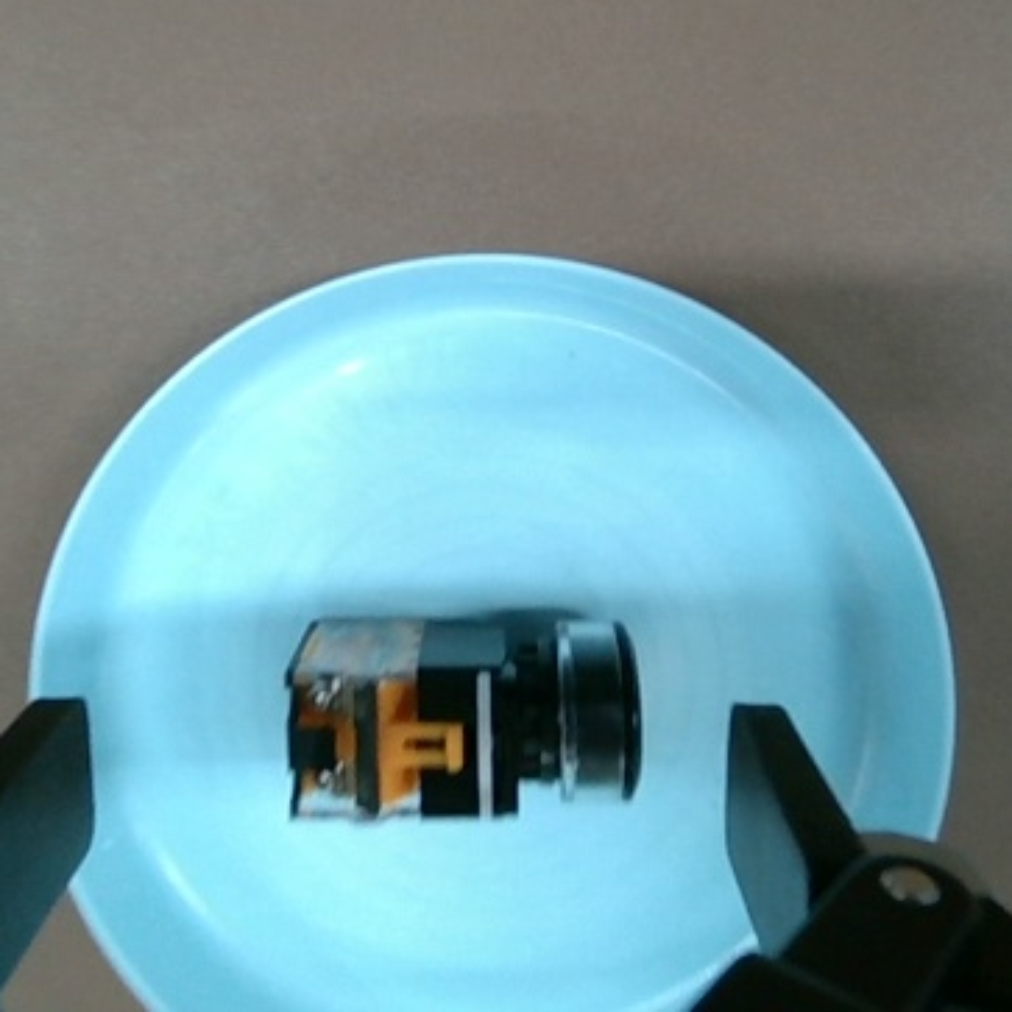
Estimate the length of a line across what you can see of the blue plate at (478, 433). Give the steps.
Real size ≈ 18.5 cm
Opposite edges: (37, 634), (946, 634)
Size in the image = 946 - 37 = 909 px
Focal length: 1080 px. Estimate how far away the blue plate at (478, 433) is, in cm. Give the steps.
Depth = focal length · real size / size in the image = 1080 · 18.5 / 909 = 22.0 cm
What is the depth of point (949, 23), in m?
0.229
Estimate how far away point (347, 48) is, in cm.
23.1
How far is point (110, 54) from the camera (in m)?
0.232
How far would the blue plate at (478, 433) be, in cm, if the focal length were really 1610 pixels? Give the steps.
Depth = focal length · real size / size in the image = 1610 · 18.5 / 909 = 32.8 cm
